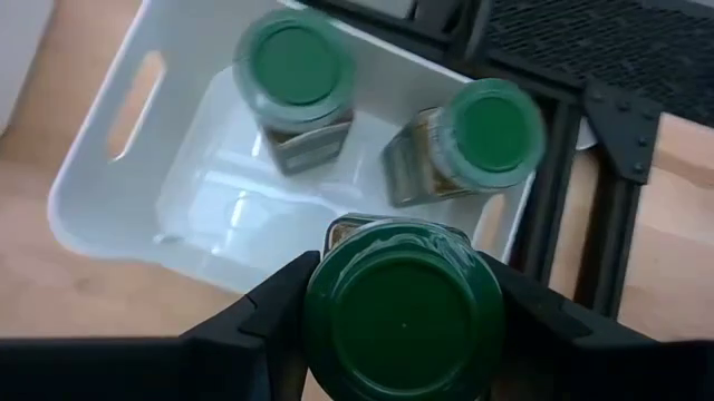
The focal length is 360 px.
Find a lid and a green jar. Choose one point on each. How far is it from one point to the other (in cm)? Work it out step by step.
Lid: pixel (492, 146), depth ≈ 14.0 cm
Green jar: pixel (466, 149), depth ≈ 13.9 cm
Offset in the image plane ≈ 1.0 cm
Depth offset = 14.0 - 13.9 = 0.1 cm
Straight-line distance = sqrt(offset in the image plane^2 + depth offset^2) = sqrt(1.0^2 + 0.1^2) = 1.0 cm
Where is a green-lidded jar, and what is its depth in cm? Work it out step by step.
Position in the image: (403, 319)
Edges: (304, 309), (502, 309)
Span in the image = 502 - 304 = 198 px
Real span ≈ 4.1 cm
Depth = focal length * real span / span in the image = 360 * 4.1 / 198 = 7.5 cm
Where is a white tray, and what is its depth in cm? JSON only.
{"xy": [190, 206], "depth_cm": 22.7}
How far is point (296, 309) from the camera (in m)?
0.07
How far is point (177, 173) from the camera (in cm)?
22.7
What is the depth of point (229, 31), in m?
0.19
